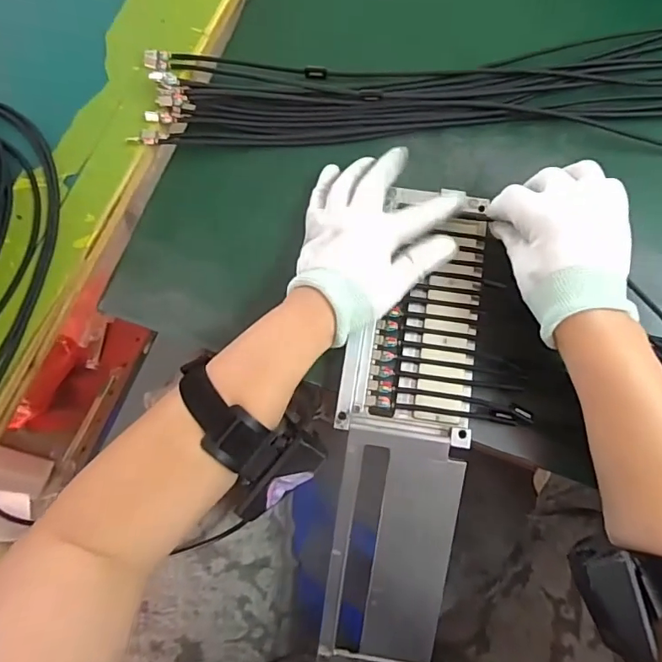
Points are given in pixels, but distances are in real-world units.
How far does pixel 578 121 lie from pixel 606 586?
366mm

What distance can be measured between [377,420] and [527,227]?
0.173m

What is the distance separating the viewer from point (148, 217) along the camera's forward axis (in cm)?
42.2

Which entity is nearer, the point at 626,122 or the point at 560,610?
the point at 560,610

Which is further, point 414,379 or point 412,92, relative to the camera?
point 412,92

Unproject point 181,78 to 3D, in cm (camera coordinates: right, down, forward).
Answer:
(-13.0, -22.1, 43.7)

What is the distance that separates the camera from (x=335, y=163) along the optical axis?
0.417m

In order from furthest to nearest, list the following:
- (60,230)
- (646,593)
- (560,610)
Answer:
(60,230) > (560,610) > (646,593)

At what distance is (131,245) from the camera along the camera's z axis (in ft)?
1.383

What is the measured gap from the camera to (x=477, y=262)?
392 mm

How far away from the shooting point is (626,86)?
42.1cm

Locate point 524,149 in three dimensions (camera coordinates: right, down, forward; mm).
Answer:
(170, -159, 422)

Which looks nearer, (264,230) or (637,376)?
(637,376)

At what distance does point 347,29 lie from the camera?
640 mm

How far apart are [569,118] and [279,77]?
262 millimetres

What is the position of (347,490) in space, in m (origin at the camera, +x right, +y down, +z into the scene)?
(0.013, 0.119, 0.372)

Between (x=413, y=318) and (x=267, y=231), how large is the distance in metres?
0.137

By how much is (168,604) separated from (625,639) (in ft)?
1.051

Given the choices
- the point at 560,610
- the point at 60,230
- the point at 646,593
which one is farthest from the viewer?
the point at 60,230

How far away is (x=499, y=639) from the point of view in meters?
0.399

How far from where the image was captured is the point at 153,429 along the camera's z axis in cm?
33.1

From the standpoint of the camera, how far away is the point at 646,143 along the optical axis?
0.417 metres

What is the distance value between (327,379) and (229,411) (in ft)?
0.295
